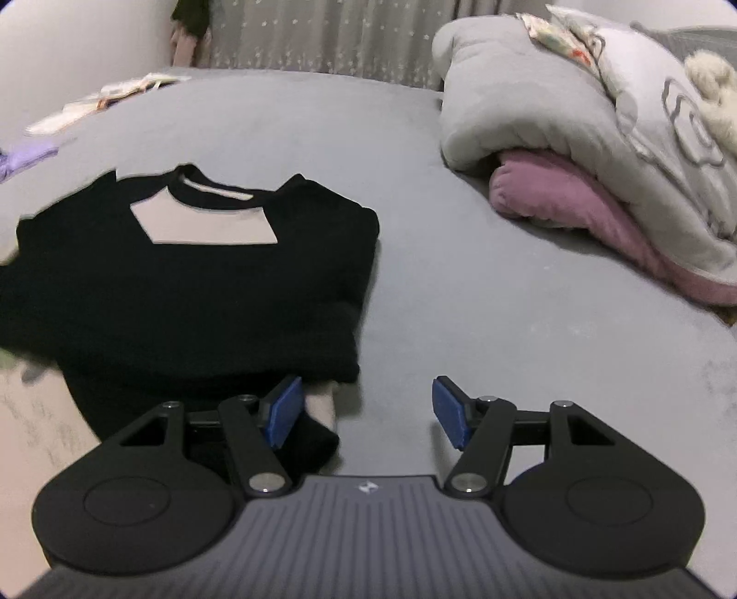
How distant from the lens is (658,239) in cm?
30.4

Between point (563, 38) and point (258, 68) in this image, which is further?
point (258, 68)

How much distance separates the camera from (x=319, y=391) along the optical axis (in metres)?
0.168

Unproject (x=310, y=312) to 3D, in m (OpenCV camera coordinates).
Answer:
(-0.036, 0.008, 0.201)

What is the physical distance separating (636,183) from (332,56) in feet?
7.147

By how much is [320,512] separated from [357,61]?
234.2 centimetres

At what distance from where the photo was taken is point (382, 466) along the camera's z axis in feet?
0.507

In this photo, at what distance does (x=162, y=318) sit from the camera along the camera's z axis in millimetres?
181

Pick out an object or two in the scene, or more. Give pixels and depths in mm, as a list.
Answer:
- sweater (193, 295): 199 mm
- grey bed (484, 322): 237 mm
- grey curtain (332, 32): 1703 mm
- cream cuff (322, 406): 163 mm

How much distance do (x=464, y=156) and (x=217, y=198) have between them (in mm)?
319

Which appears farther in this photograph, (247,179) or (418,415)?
(247,179)

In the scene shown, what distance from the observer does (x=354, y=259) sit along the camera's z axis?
23.4cm

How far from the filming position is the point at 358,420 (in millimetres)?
171

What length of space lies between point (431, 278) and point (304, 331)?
0.119m

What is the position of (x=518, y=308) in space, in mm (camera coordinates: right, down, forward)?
(117, 7, 254)

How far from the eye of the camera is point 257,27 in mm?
1712

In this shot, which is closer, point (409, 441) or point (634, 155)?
point (409, 441)

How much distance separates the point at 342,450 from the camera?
158mm
